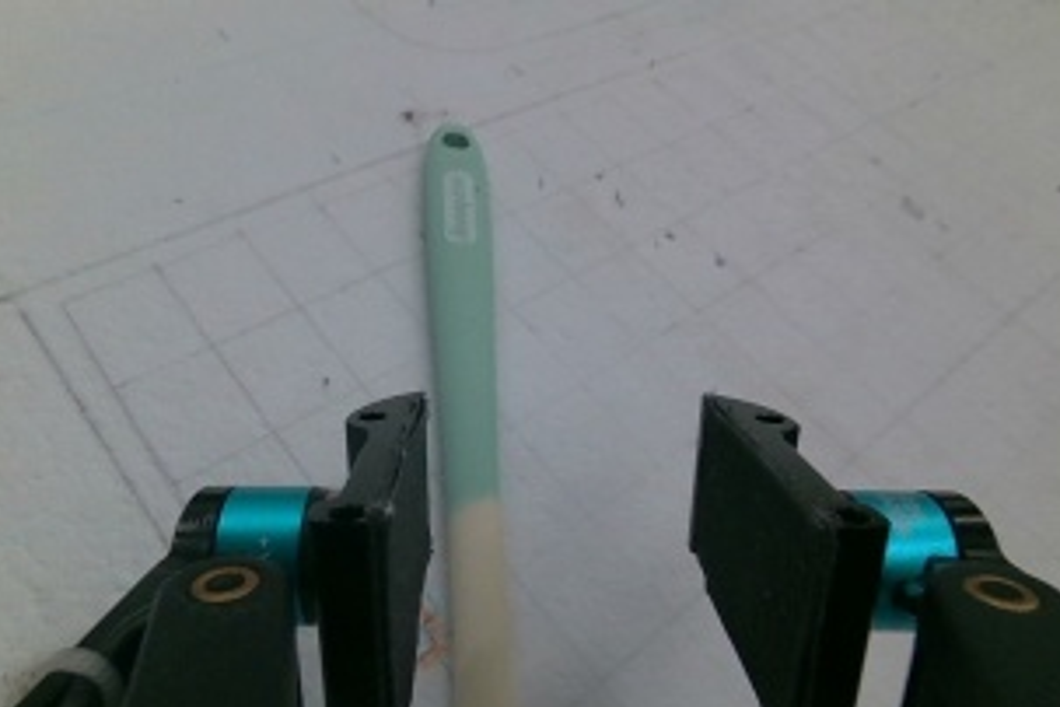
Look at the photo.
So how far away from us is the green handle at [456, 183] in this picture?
I'd say 18.8 centimeters.

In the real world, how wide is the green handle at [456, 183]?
My estimate is 1.3 centimeters.

